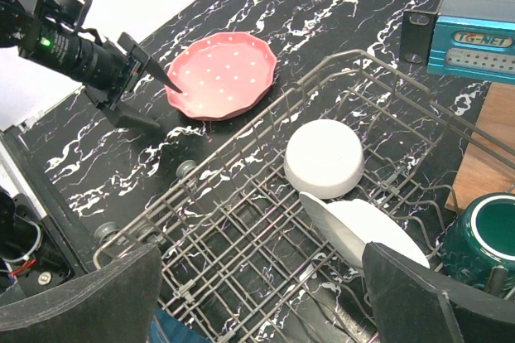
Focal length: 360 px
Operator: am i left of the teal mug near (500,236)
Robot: yes
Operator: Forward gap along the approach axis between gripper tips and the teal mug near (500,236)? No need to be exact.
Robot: 11 centimeters
